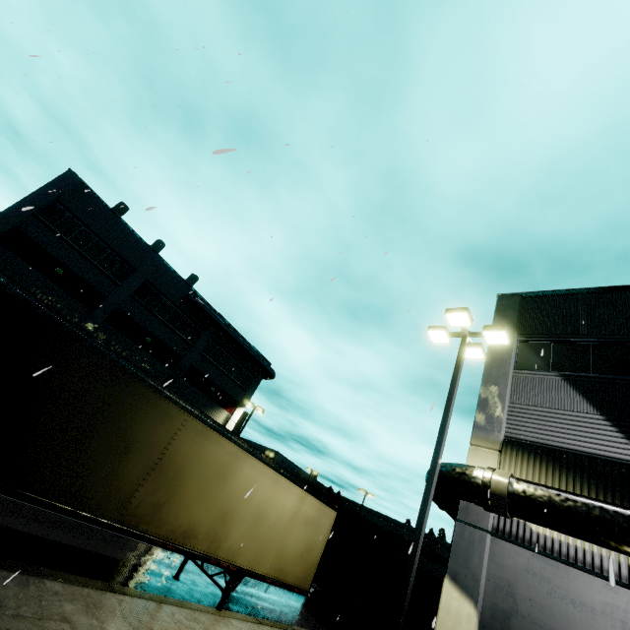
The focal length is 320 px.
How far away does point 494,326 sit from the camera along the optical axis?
9758mm

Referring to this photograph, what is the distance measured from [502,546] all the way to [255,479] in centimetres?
749

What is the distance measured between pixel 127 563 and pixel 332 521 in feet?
21.7

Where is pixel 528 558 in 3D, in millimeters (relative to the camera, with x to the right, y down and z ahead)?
(5941, 6792, 8781)

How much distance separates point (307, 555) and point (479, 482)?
6.22 meters

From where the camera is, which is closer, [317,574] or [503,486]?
[503,486]

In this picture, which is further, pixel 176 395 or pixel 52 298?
pixel 52 298

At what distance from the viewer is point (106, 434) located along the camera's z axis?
6531mm

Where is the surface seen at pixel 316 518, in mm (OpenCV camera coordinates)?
(52, 7154, 11086)

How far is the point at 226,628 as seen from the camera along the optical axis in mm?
7777

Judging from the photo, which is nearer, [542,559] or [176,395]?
[176,395]

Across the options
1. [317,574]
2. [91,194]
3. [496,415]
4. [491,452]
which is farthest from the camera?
[91,194]

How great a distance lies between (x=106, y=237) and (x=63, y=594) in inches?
1000

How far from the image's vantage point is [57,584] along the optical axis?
5.77 meters

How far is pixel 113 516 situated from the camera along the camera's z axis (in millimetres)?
6574

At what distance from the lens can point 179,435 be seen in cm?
764

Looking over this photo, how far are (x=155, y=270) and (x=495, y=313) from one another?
26050 millimetres

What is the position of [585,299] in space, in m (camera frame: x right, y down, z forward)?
(11.07, -0.63, 12.91)

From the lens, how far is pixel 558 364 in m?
11.9

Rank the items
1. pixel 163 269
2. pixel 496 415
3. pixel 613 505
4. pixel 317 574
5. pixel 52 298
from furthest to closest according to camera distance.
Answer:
pixel 163 269, pixel 52 298, pixel 317 574, pixel 496 415, pixel 613 505

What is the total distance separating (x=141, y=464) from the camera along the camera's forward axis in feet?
23.0

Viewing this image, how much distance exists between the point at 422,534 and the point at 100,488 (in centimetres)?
716

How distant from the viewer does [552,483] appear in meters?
9.57
